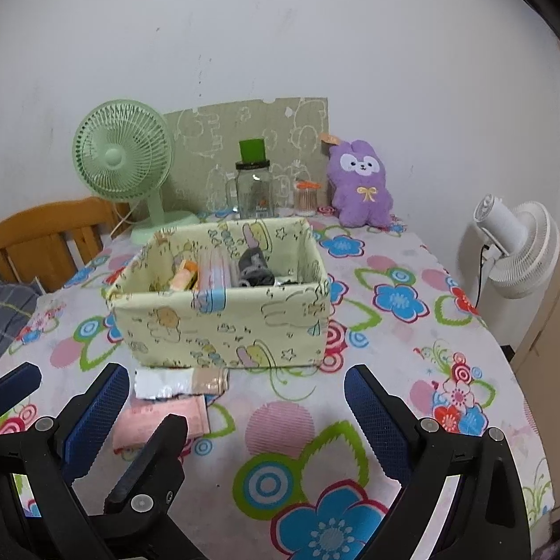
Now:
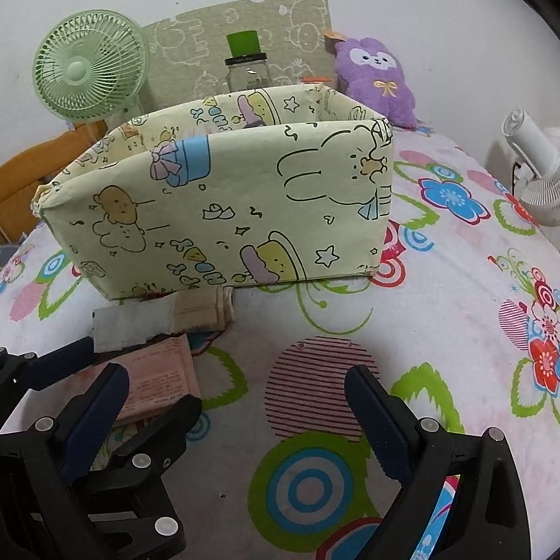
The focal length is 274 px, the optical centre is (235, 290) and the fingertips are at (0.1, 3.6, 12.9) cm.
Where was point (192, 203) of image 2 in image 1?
[212, 322]
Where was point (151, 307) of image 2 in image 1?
[175, 375]
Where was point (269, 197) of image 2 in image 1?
[255, 322]
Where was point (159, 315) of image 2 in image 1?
[181, 382]
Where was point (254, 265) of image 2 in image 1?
[244, 357]
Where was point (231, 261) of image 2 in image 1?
[230, 354]
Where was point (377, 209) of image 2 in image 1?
[319, 329]
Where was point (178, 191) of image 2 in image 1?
[205, 315]
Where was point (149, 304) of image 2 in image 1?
[174, 373]
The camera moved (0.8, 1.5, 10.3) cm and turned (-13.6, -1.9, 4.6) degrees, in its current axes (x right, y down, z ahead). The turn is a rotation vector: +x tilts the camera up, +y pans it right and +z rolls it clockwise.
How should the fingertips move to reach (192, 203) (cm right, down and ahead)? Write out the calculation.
Match in image 1: (212, 322)
Lens distortion: too large to triangulate
Depth ≈ 12.2 cm
Right of the camera ≈ -2.0 cm
Down from the camera ≈ -4.0 cm
From the fingertips = (right, down, depth) - fingertips = (-2.0, -4.0, 12.2) - (0.1, 3.6, 12.9) = (-2.1, -7.6, -0.7) cm
Between the fingers? no
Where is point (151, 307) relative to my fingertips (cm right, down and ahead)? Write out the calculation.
Match in image 1: (175, 375)
Lens distortion: small
With the camera's turn undone = (175, 375) rotated by (13.6, 1.9, -4.6) degrees = (191, 311)
Shift in x = 191 - 151 = 40 px
Pixels from centre = 191 - 235 = -44 px
Depth = (focal length · move right - pixels from centre · move ahead) / shift = (274 · 0.8 - (-44) · 10.3) / 40 = (219.2 - (-453.2)) / 40 = 672.4 / 40 = 16.8 cm
Right of the camera ≈ -5.4 cm
Down from the camera ≈ 1.1 cm
From the fingertips = (right, down, depth) - fingertips = (-5.4, 1.1, 16.8) - (0.1, 3.6, 12.9) = (-5.5, -2.5, 3.9) cm
Between the fingers? no
